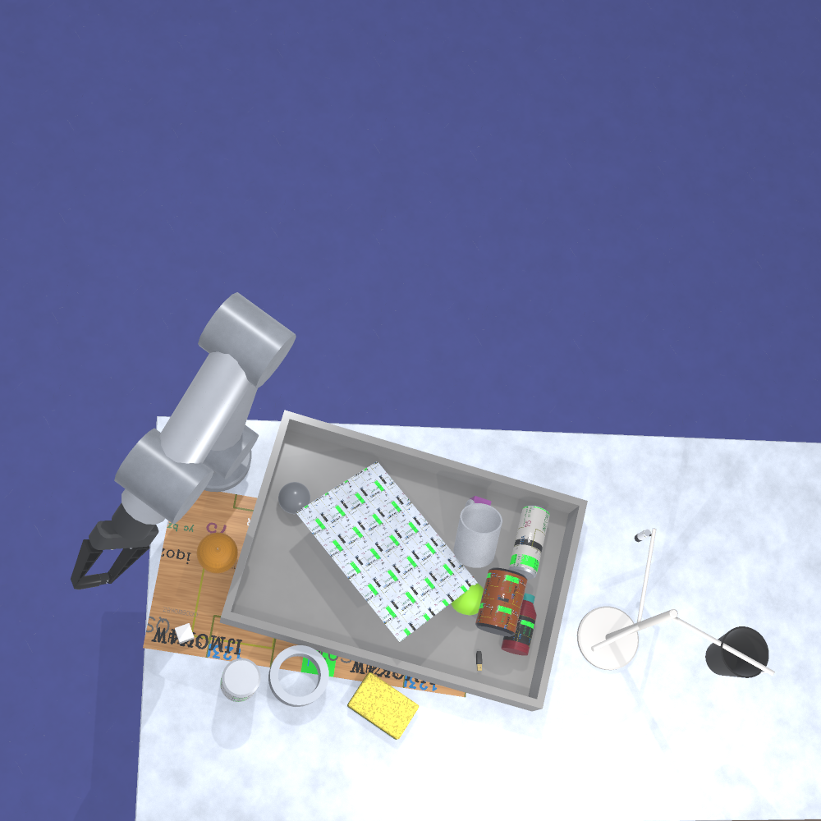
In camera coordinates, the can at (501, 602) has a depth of 2.27 m.
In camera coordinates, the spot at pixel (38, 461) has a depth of 3.09 m.
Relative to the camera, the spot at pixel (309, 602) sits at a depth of 2.33 m.
